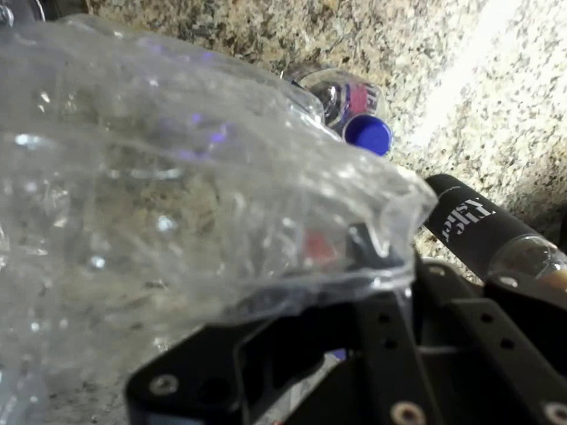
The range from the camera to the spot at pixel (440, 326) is 11.0 centimetres.
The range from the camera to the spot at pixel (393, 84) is 46.9 centimetres.
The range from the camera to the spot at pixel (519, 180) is 56.0 centimetres.
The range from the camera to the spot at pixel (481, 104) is 50.1 centimetres.
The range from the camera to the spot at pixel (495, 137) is 52.4 centimetres.
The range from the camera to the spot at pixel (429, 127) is 50.0 centimetres.
